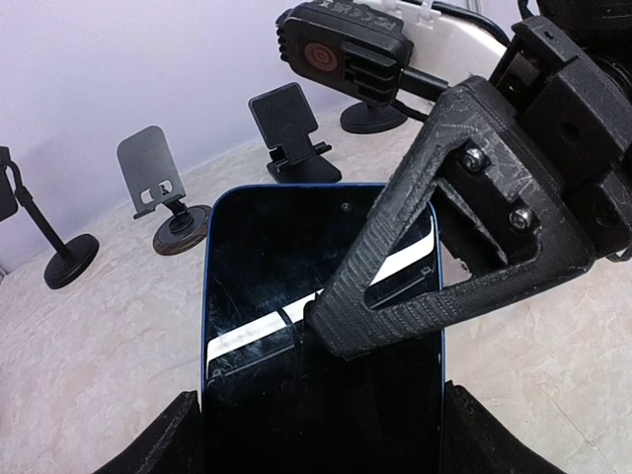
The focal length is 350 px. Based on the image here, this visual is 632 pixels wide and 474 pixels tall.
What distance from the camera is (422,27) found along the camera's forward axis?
111mm

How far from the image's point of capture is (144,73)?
0.491 meters

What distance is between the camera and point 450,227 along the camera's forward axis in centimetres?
10.4

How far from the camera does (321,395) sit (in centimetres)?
9.0

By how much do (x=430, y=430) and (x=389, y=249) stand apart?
0.053m

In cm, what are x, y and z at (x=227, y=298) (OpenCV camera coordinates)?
(-2.6, 1.8, 9.8)

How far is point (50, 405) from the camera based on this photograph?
0.855 ft

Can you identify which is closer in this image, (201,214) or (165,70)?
(201,214)

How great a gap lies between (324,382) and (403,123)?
1.589 ft

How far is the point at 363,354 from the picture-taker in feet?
0.288

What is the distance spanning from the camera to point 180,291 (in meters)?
0.346

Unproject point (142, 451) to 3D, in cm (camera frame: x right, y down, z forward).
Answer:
(-3.8, 4.7, 6.0)

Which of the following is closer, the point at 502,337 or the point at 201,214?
the point at 502,337

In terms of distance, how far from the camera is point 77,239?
489 millimetres

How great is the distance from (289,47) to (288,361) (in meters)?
0.120

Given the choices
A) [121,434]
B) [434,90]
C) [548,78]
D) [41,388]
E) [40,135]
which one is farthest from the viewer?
[40,135]

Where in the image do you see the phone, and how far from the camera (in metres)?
(267,296), 0.098 metres

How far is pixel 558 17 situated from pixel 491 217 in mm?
109
